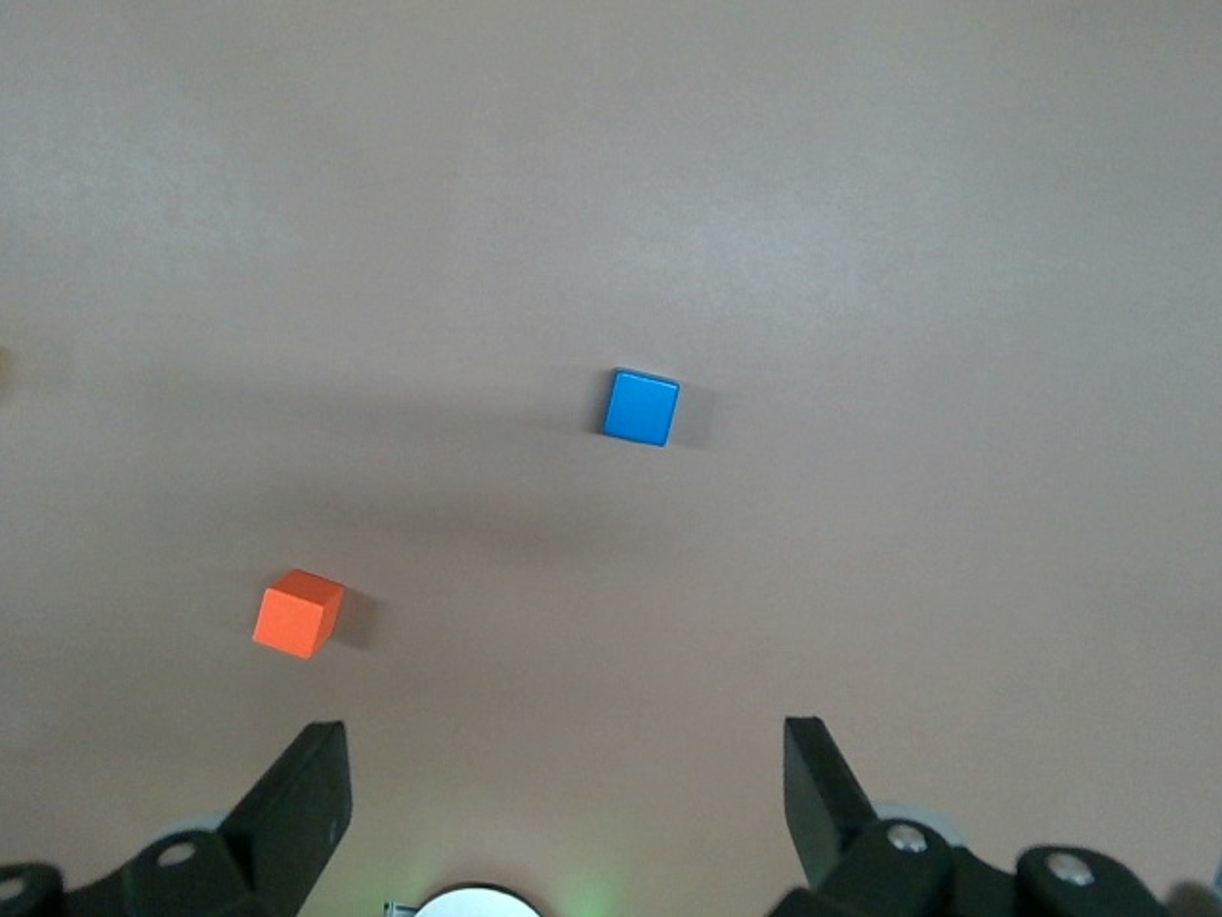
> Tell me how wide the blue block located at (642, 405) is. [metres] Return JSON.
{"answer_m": 0.050}
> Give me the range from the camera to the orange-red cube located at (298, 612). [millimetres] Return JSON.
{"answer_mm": 603}
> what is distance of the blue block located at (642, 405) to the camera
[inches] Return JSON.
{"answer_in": 22.4}
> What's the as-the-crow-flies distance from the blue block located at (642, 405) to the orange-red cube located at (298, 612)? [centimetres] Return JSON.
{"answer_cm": 32.8}
